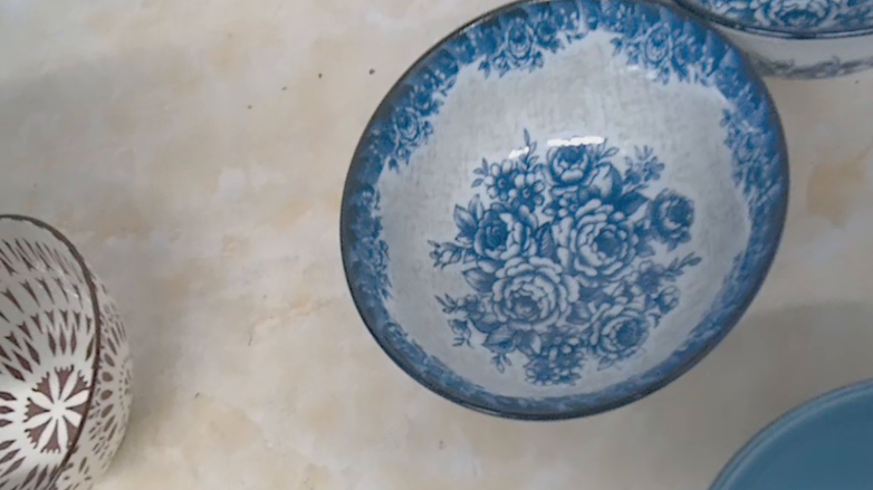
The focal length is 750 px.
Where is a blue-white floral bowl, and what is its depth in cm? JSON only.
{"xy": [566, 180], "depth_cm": 25.9}
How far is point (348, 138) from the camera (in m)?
0.299
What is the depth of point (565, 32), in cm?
23.3
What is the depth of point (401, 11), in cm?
30.6
